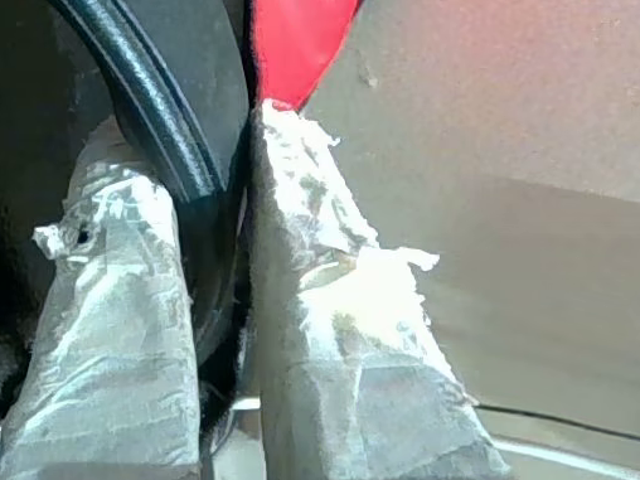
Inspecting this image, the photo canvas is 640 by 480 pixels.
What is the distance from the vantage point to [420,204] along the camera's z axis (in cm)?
47.6

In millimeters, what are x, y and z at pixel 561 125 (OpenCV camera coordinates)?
(108, -54, 403)

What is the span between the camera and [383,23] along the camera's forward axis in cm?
41.2

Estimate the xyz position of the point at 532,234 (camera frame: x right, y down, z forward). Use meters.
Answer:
(0.106, -0.004, 0.452)

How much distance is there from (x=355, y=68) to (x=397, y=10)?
1.70 inches

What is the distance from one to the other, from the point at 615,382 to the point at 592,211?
114mm

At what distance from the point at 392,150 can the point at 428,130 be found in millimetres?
28

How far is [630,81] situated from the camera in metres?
0.374

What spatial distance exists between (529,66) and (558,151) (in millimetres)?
46

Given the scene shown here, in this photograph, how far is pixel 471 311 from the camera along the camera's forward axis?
1.672 ft

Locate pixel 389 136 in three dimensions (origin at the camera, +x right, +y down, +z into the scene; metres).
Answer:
(0.036, -0.057, 0.456)

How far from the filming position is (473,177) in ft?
1.465

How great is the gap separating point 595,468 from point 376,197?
8.34 inches

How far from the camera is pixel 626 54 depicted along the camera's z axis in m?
0.367

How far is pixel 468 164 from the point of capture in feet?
1.455

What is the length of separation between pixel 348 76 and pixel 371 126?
32 millimetres

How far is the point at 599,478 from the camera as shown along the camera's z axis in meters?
0.542

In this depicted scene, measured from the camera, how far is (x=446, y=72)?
0.413m
